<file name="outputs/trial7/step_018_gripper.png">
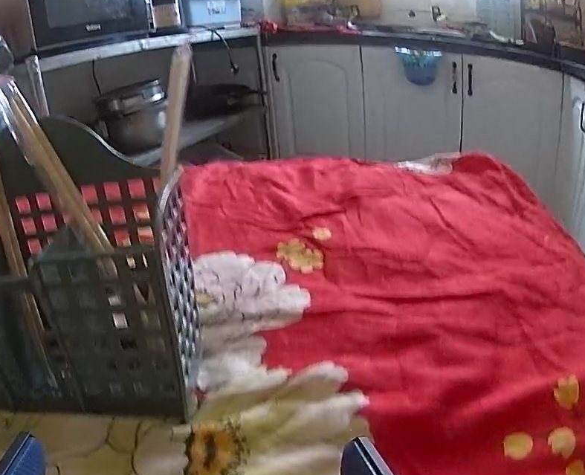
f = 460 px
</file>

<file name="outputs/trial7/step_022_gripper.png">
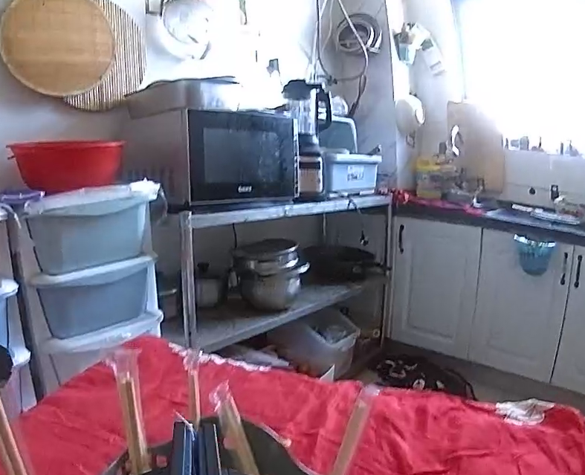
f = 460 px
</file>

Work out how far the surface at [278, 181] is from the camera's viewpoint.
About 1385mm.
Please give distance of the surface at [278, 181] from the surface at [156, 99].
About 434mm.
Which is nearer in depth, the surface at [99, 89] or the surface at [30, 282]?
The surface at [30, 282].
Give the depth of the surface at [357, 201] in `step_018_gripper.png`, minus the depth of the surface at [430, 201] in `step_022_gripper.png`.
-1560mm.
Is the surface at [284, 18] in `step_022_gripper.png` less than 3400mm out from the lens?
Yep.
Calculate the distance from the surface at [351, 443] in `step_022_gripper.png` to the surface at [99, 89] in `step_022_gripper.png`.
About 1307mm.
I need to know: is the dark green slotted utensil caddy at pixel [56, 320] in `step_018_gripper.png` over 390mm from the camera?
Nope.
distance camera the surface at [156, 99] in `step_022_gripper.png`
About 1228mm.
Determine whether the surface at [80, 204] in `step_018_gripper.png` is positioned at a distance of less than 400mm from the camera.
Yep.
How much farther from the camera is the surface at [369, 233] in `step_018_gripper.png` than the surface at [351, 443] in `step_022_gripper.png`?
118mm.
